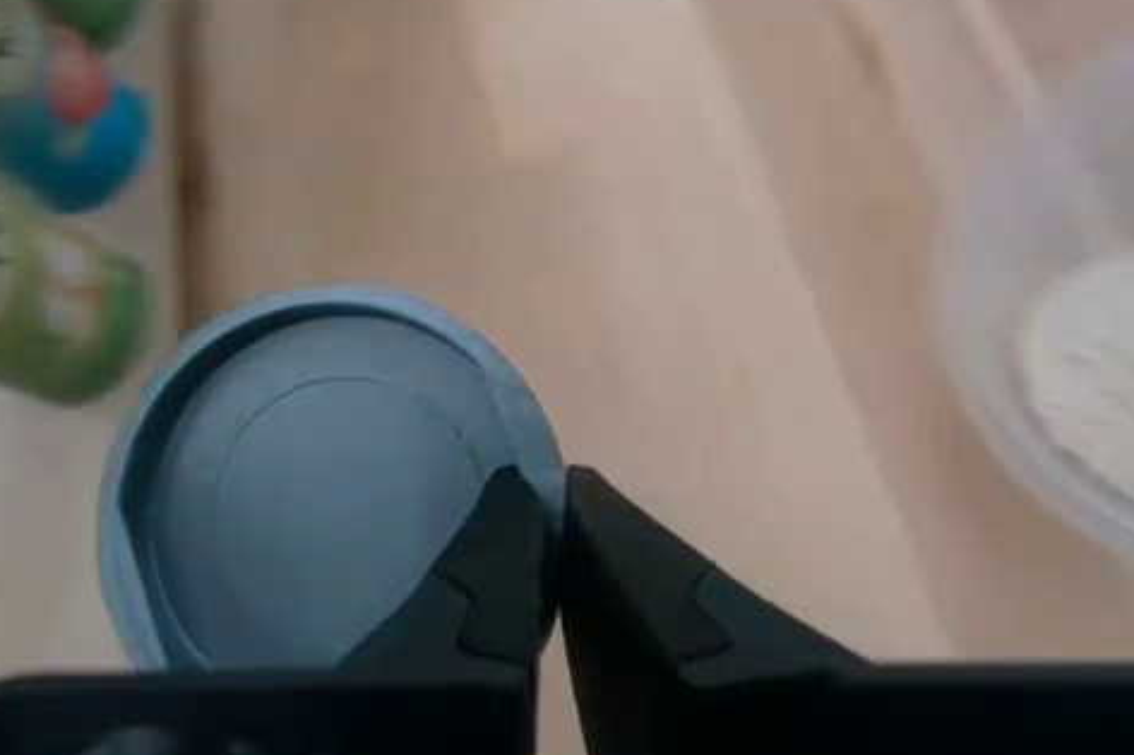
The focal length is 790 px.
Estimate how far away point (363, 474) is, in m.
0.11
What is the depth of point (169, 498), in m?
0.11
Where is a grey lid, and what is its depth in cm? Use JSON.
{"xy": [332, 417], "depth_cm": 11.4}
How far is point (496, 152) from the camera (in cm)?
33.1
